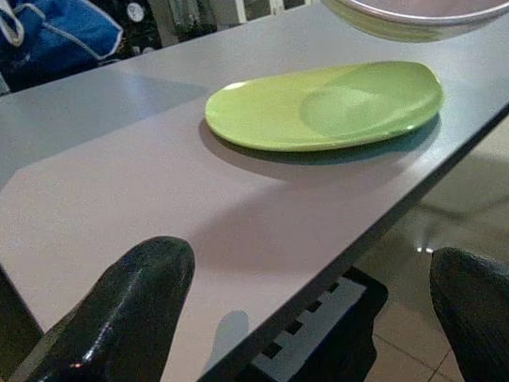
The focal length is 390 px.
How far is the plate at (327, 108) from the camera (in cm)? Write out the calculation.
Actual size ≈ 20.7 cm
Opposite edges: (209, 124), (442, 93)
Apparent size = √((442 − 209)² + (124 − 93)²) = 235 px
Depth = focal length × actual size ÷ apparent size = 390 × 20.7 ÷ 235 = 34.4 cm
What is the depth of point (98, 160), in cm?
33.6
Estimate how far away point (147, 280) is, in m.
0.074
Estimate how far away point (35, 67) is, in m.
0.754
